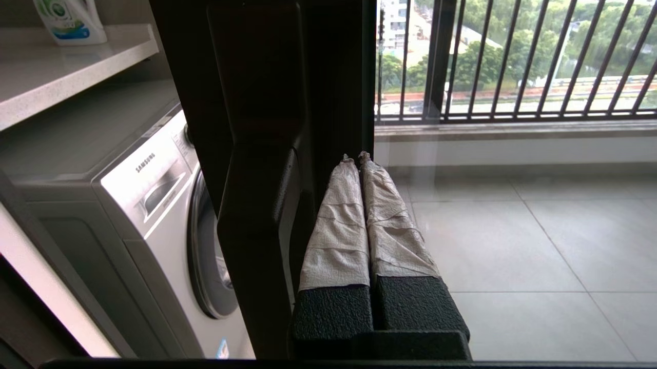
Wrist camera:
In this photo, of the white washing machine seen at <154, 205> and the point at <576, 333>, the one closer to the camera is the white washing machine seen at <154, 205>.
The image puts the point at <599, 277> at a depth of one hundred fifty-three centimetres.
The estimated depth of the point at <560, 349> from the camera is one hundred twenty-five centimetres.
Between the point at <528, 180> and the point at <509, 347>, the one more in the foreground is the point at <509, 347>.
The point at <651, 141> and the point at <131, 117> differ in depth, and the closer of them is the point at <131, 117>.
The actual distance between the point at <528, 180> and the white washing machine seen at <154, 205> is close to two hundred thirty-one centimetres.
